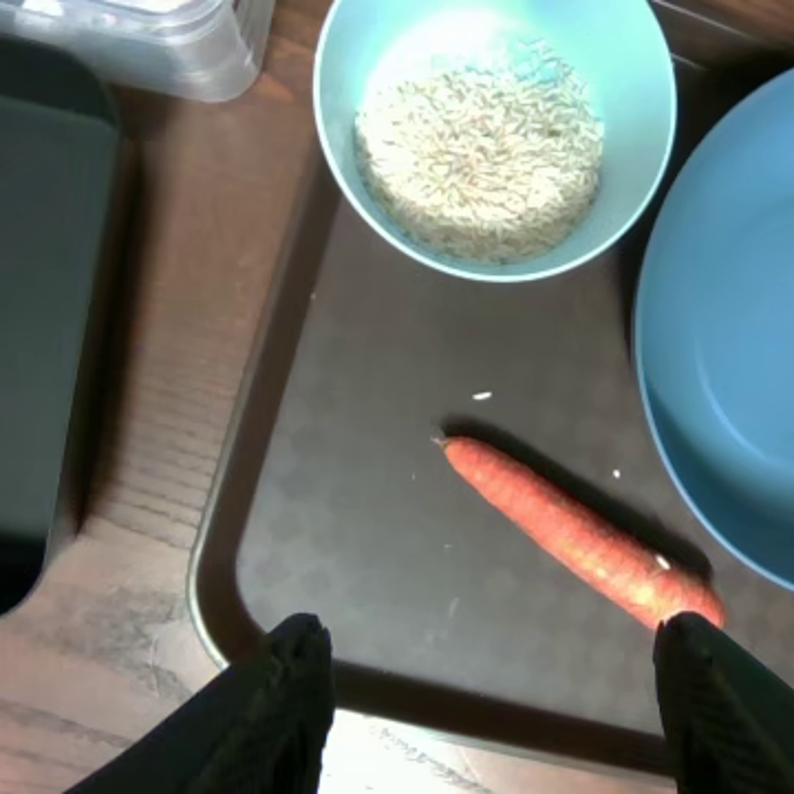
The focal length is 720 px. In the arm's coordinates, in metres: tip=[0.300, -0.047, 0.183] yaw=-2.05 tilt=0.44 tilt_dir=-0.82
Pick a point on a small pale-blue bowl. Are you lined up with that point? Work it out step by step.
Small pale-blue bowl: pixel (594, 47)
Going straight down, the gripper lands at: (410, 463)
Offset right in the image ~ 0.064 m
Offset up in the image ~ 0.155 m
Image right, in the arm's axes = (cos(yaw), sin(yaw)) = (cos(-2.05), sin(-2.05)) = (-0.461, -0.887)
Image up, in the arm's axes = (-sin(yaw), cos(yaw)) = (0.887, -0.461)
Move = offset right * image right + offset up * image up = 0.064 * (-0.461, -0.887) + 0.155 * (0.887, -0.461) = (0.108, -0.128) m
Target = tip + move = (0.300, -0.047) + (0.108, -0.128) = (0.408, -0.175) m
Length of the move = sqrt(0.108**2 + (-0.128)**2) = 0.167 m
Lined up (within 0.02 m)? 0.167 >= 0.02, so no
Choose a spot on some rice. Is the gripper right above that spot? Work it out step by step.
Rice: pixel (479, 131)
Going straight down, the gripper lands at: (410, 463)
Offset right in the image ~ 0.023 m
Offset up in the image ~ 0.125 m
Image right, in the arm's axes = (cos(yaw), sin(yaw)) = (cos(-2.05), sin(-2.05)) = (-0.461, -0.887)
Image up, in the arm's axes = (-sin(yaw), cos(yaw)) = (0.887, -0.461)
Move = offset right * image right + offset up * image up = 0.023 * (-0.461, -0.887) + 0.125 * (0.887, -0.461) = (0.100, -0.078) m
Target = tip + move = (0.300, -0.047) + (0.100, -0.078) = (0.400, -0.125) m
Length of the move = sqrt(0.100**2 + (-0.078)**2) = 0.127 m
Lined up (within 0.02 m)? 0.127 >= 0.02, so no
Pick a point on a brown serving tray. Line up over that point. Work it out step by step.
Brown serving tray: pixel (490, 653)
Going straight down, the gripper lands at: (410, 463)
Offset right in the image ~ 0.033 m
Offset up in the image ~ -0.079 m
Image right, in the arm's axes = (cos(yaw), sin(yaw)) = (cos(-2.05), sin(-2.05)) = (-0.461, -0.887)
Image up, in the arm's axes = (-sin(yaw), cos(yaw)) = (0.887, -0.461)
Move = offset right * image right + offset up * image up = 0.033 * (-0.461, -0.887) + (-0.079) * (0.887, -0.461) = (-0.085, 0.007) m
Target = tip + move = (0.300, -0.047) + (-0.085, 0.007) = (0.215, -0.040) m
Length of the move = sqrt((-0.085)**2 + 0.007**2) = 0.085 m
Already lined up (within 0.02 m)? 0.085 >= 0.02, so no
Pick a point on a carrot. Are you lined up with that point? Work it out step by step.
Carrot: pixel (656, 592)
Going straight down, the gripper lands at: (410, 463)
Offset right in the image ~ 0.091 m
Offset up in the image ~ -0.046 m
Image right, in the arm's axes = (cos(yaw), sin(yaw)) = (cos(-2.05), sin(-2.05)) = (-0.461, -0.887)
Image up, in the arm's axes = (-sin(yaw), cos(yaw)) = (0.887, -0.461)
Move = offset right * image right + offset up * image up = 0.091 * (-0.461, -0.887) + (-0.046) * (0.887, -0.461) = (-0.083, -0.060) m
Target = tip + move = (0.300, -0.047) + (-0.083, -0.060) = (0.217, -0.107) m
Length of the move = sqrt((-0.083)**2 + (-0.060)**2) = 0.102 m
Lined up (within 0.02 m)? 0.102 >= 0.02, so no
